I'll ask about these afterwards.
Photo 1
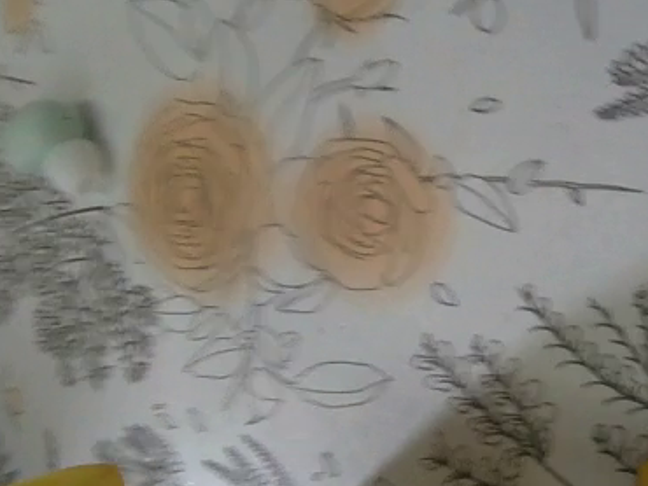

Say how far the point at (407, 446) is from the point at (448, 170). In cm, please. Roughly 4.7 centimeters in a straight line.
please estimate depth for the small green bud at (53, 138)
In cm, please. 15.1 centimeters from the camera.
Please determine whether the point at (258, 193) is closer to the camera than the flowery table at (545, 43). nope
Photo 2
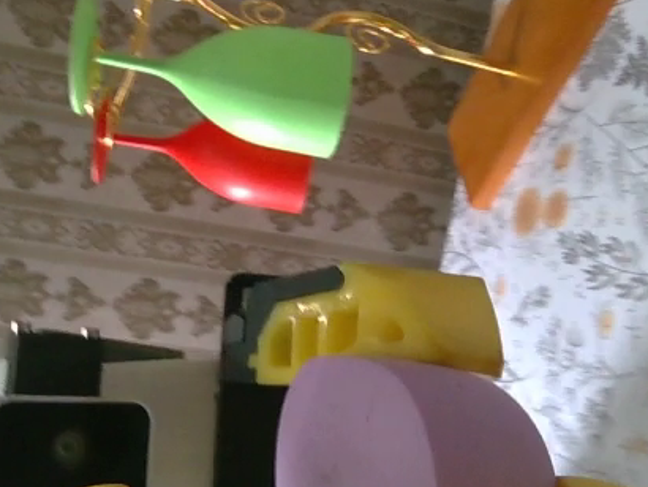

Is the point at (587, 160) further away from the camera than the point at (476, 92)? nope
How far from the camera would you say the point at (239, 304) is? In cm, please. Maybe 18.6 centimeters.
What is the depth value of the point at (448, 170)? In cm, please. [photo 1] Estimated at 10.5 centimeters.
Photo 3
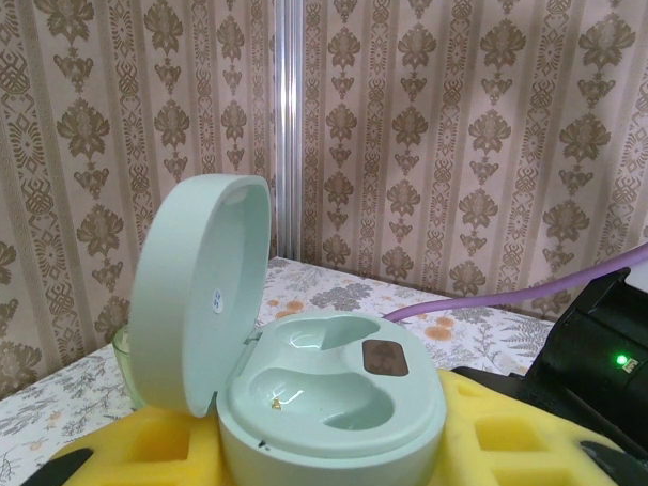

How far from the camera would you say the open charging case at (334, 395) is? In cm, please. Estimated at 7.4 centimeters.
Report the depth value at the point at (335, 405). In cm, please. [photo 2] Estimated at 9.8 centimeters.
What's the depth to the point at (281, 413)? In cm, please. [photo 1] Close to 13.1 centimeters.
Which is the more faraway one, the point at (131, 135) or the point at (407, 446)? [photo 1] The point at (131, 135) is farther.
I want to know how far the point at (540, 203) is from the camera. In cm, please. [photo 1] The depth is 9.7 centimeters.
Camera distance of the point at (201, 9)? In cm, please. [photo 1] Estimated at 13.5 centimeters.
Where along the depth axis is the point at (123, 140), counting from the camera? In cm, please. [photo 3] Around 57.7 centimeters.
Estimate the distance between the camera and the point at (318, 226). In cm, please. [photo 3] Its depth is about 92.6 centimeters.
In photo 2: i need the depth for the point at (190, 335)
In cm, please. About 68.3 centimeters.
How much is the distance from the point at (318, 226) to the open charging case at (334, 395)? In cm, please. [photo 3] Approximately 85.5 centimeters.
